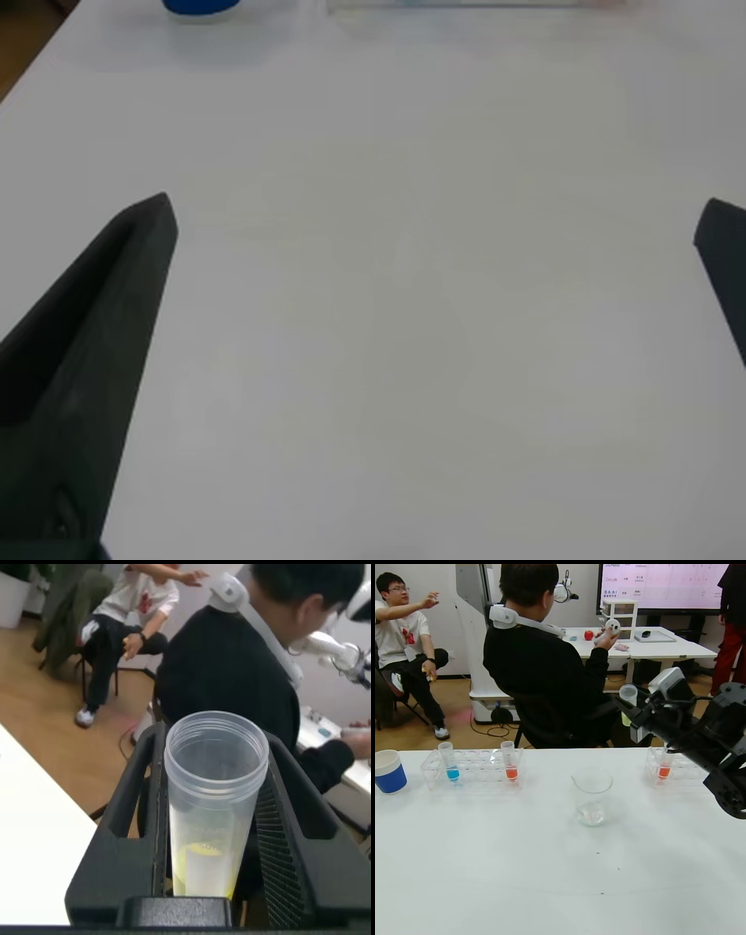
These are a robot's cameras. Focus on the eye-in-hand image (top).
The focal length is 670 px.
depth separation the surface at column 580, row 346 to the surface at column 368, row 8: 21.7 cm
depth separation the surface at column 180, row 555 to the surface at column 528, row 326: 6.3 cm
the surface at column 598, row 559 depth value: 22.2 cm
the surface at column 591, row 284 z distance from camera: 30.4 cm
